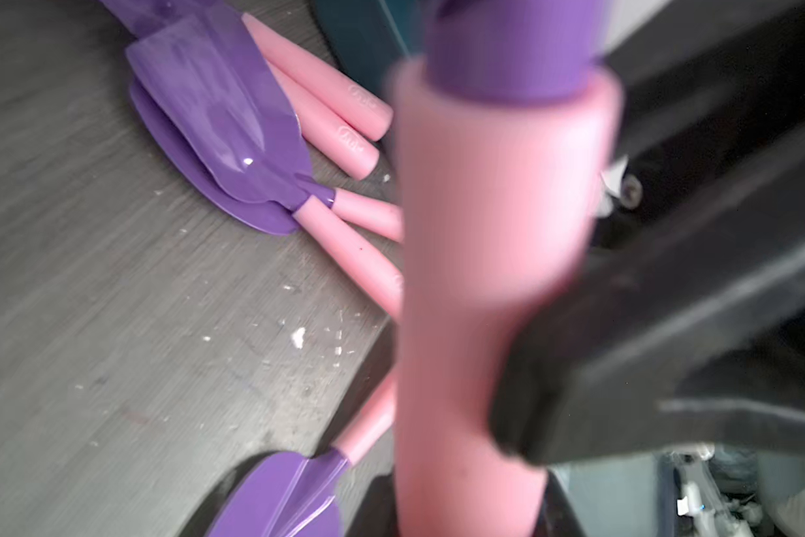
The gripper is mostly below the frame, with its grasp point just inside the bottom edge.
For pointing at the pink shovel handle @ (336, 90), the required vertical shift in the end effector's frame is up.
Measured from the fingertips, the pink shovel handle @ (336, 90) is 245 millimeters away.
